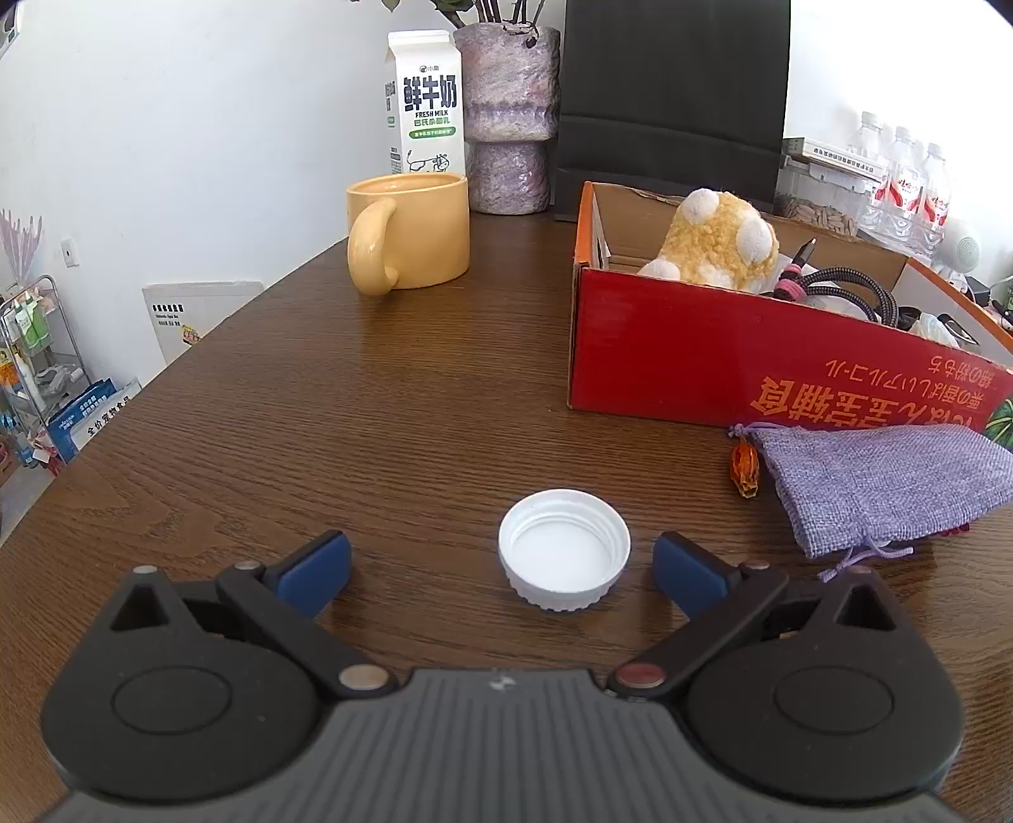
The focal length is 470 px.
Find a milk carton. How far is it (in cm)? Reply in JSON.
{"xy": [423, 61], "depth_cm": 38.6}
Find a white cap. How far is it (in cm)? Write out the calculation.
Location: (564, 544)
Opposite edges: (498, 550), (629, 550)
Size in the image = 629 - 498 = 131 px
True size ≈ 4.1 cm
Depth = focal length * true size / size in the image = 470 * 4.1 / 131 = 14.7 cm
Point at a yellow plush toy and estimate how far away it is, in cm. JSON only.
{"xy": [719, 241], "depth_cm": 20.1}
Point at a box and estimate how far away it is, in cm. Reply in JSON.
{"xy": [663, 349], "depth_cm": 19.1}
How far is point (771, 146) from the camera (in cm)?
39.9
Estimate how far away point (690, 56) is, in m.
0.37
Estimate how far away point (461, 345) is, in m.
0.28
